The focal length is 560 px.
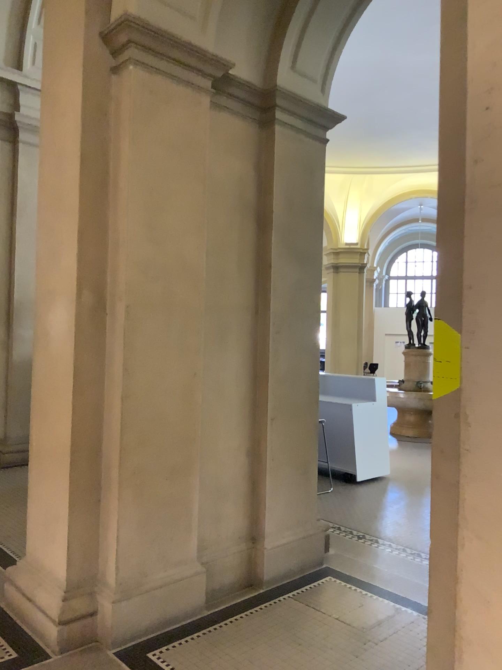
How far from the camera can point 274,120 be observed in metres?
3.73

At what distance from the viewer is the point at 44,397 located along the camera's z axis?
3010 millimetres

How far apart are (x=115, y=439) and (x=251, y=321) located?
1.21 metres

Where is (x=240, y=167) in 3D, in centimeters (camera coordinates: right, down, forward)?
(-6, -105, 365)

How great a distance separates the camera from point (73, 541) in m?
2.96

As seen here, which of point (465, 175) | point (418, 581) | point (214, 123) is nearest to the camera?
point (465, 175)

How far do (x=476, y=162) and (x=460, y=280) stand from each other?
1.10ft

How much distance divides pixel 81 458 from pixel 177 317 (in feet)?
3.02

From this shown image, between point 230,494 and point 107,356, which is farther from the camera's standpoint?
point 230,494

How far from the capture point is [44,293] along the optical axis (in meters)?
3.05

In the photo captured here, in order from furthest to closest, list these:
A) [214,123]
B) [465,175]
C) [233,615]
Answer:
[214,123] → [233,615] → [465,175]

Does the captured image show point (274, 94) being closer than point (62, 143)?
No

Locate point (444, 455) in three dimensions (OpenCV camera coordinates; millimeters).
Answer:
(497, 326, 1423)

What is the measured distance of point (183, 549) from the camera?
3.14 metres

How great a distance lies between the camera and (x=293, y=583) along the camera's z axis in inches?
142

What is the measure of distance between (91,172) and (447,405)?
2282 mm

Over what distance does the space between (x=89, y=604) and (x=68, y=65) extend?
2.90 metres

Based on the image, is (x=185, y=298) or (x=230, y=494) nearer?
(x=185, y=298)

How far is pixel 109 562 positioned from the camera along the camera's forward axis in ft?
9.52

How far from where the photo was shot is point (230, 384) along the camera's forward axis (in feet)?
11.7

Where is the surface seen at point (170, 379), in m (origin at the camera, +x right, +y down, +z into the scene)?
(-0.44, 0.29, 3.09)

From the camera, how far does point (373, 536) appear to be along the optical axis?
4.47 m

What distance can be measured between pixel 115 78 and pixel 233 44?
0.94 m
